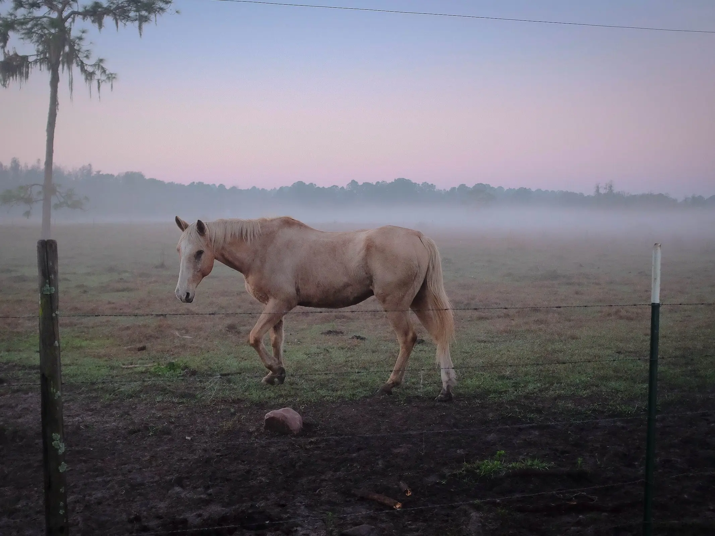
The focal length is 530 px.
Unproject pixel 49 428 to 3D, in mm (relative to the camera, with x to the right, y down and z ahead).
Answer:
(-1537, 801, 2668)

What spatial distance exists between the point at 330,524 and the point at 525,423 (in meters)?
2.55

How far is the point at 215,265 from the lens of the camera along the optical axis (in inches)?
922

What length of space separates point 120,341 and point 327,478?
6.24 m

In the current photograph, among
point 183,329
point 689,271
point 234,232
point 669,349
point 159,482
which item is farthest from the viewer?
point 689,271

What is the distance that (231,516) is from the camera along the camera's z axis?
347 centimetres

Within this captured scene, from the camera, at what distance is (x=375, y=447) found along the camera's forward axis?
4664 mm

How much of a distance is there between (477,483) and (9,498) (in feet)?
10.9

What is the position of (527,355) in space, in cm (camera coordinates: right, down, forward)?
(251, 129, 786)

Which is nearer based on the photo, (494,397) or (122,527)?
(122,527)

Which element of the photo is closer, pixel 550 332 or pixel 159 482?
pixel 159 482

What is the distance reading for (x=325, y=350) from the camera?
8.45m

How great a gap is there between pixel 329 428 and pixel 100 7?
1972 centimetres

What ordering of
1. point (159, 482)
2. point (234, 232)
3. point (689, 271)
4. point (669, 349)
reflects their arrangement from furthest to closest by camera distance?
point (689, 271) > point (669, 349) > point (234, 232) > point (159, 482)

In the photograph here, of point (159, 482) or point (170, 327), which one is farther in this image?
point (170, 327)

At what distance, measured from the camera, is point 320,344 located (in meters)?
8.92

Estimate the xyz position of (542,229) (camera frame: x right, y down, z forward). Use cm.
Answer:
(2205, -452, 6353)

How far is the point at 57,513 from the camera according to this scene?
2.68m

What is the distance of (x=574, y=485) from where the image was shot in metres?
3.99

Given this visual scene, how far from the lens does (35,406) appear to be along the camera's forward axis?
5.67m

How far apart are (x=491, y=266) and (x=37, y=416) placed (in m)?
18.7

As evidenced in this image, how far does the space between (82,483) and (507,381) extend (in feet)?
15.4

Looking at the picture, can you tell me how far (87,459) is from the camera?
4.37m
